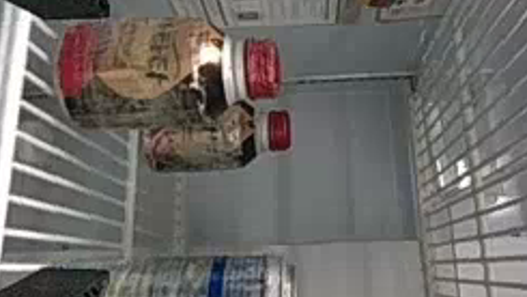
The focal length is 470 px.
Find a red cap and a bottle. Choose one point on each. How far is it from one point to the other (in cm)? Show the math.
Red cap: at (263, 59), depth: about 26.8 cm
Bottle: at (151, 72), depth: about 26.3 cm
Difference across the image: about 6.3 cm
Depth difference = 26.8 - 26.3 = 0.5 cm
Distance = sqrt(difference across the image^2 + depth difference^2) = sqrt(6.3^2 + 0.5^2) = 6.3 cm
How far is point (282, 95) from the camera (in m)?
0.592
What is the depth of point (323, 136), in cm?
57.7
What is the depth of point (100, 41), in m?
0.271
